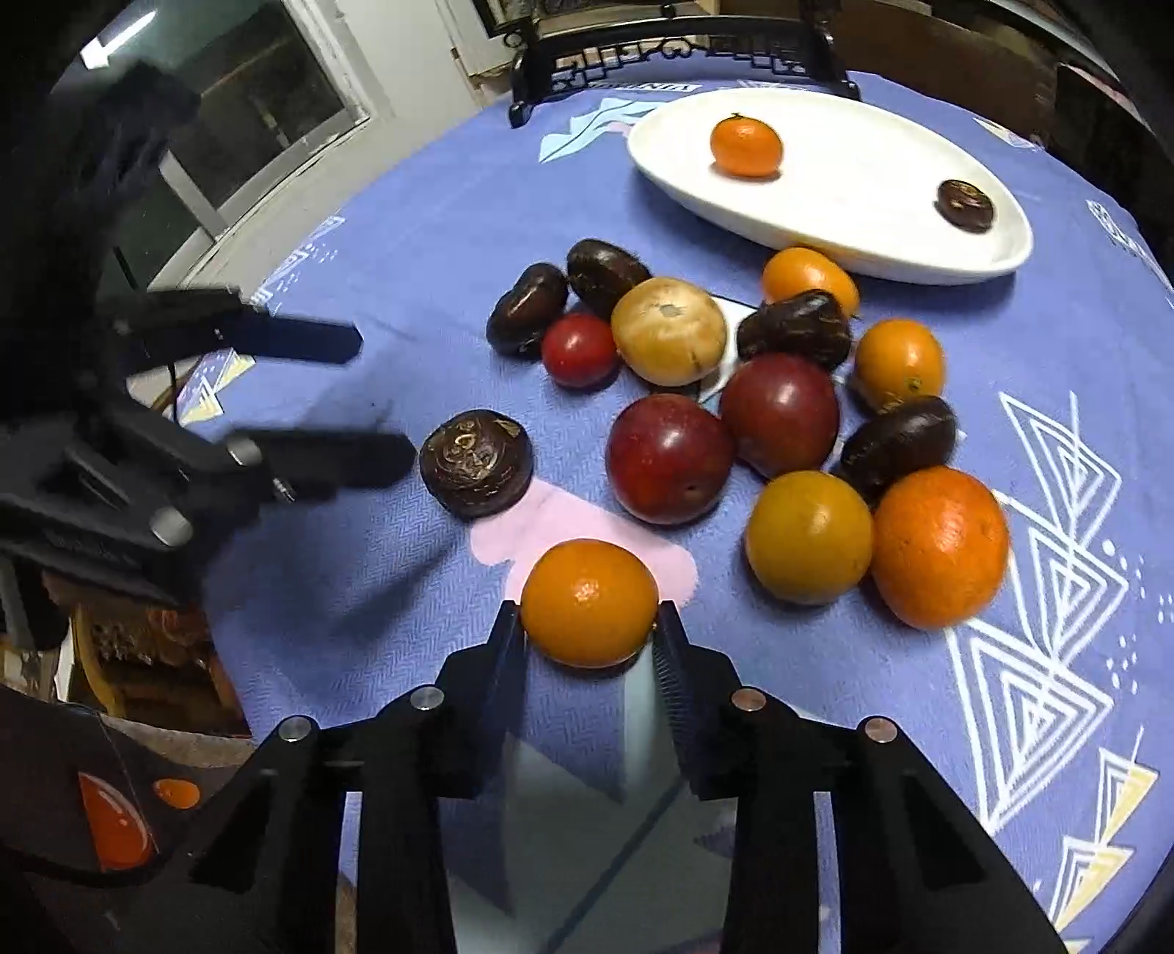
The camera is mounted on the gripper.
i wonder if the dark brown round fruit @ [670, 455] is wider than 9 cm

nope

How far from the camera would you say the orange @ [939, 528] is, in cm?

8.9

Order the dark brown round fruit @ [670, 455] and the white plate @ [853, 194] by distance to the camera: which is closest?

dark brown round fruit

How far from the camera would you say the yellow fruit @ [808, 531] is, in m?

0.103

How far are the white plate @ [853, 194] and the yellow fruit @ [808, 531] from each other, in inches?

9.2

